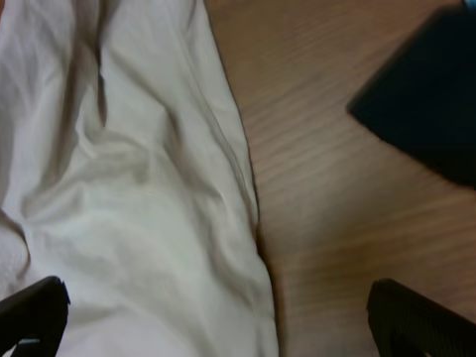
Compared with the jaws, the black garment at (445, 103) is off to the right.
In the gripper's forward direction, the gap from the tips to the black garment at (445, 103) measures 14.1 cm.
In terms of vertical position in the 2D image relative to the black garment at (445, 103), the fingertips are further down.
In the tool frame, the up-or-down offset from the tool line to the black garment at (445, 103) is 2.8 cm up.
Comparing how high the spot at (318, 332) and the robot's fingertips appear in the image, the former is lower.
